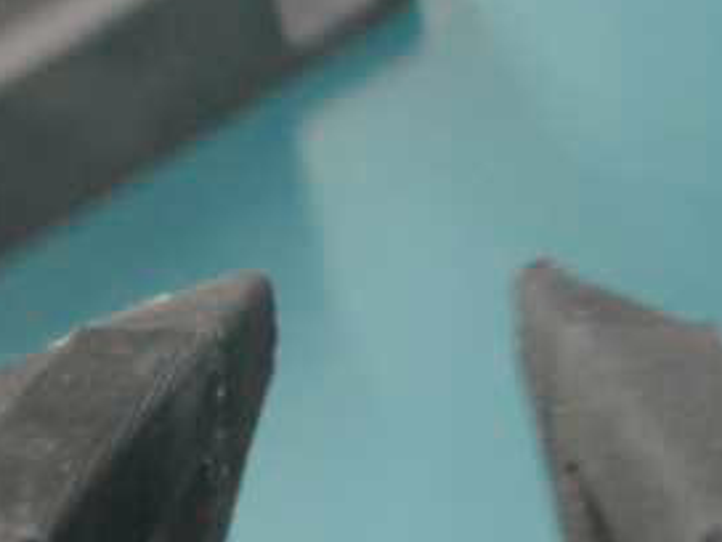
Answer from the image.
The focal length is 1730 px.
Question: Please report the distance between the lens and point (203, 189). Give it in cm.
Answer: 29.6 centimetres.

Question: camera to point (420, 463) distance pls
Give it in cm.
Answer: 26.4 centimetres.

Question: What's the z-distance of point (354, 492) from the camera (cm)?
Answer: 26.3 centimetres.

